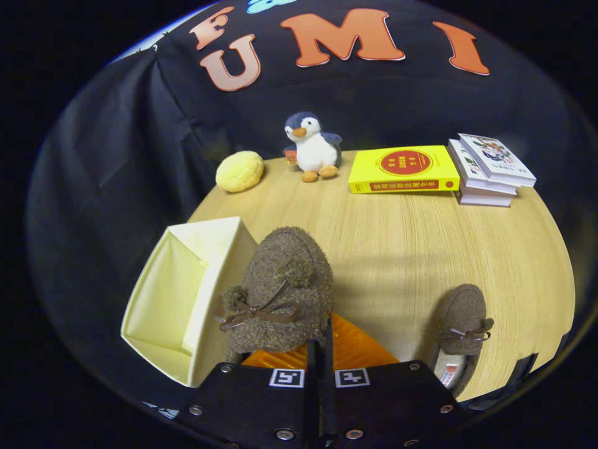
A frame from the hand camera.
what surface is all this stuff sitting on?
a light wood-grain tabletop
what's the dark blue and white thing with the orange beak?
It's a plush penguin toy.
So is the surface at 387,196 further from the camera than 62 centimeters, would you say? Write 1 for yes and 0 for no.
0
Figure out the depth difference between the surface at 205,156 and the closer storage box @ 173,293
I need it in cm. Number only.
68.9
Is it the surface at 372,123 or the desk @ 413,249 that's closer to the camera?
desk @ 413,249
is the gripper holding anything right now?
Yes, it's holding a fuzzy brown shoe with a bow.
